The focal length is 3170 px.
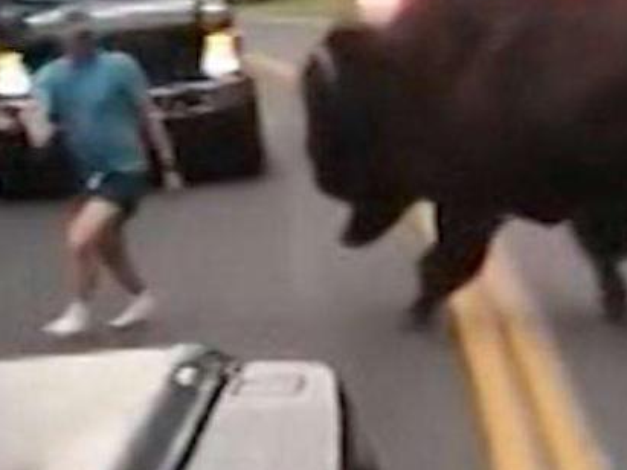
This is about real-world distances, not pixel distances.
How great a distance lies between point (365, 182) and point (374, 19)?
2817mm

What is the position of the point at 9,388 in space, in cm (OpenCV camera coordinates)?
(-39, 20, 410)

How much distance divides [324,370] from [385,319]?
1035 cm

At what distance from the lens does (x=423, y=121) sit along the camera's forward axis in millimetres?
14167

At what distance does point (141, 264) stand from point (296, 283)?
167cm

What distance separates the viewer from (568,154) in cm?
1412

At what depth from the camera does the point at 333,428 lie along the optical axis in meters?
4.03

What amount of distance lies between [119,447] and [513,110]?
10461 millimetres

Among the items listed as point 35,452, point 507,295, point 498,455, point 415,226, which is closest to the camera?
point 35,452

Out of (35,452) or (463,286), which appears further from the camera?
(463,286)

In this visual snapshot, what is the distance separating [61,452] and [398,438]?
25.6 feet

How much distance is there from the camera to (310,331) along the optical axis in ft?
48.0

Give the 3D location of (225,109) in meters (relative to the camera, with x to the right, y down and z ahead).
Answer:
(-0.65, -0.92, 23.12)

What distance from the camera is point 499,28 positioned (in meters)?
13.9

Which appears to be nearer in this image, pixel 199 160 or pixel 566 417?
pixel 566 417

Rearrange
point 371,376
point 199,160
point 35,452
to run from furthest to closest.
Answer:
1. point 199,160
2. point 371,376
3. point 35,452

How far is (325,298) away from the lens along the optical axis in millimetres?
15961

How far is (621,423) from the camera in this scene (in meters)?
11.6

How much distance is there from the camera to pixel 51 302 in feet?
55.1

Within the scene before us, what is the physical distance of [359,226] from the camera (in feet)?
48.1

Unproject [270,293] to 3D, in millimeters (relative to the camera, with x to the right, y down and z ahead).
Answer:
(-221, 303, 16375)

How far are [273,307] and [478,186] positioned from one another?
1958mm

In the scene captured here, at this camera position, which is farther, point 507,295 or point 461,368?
point 507,295
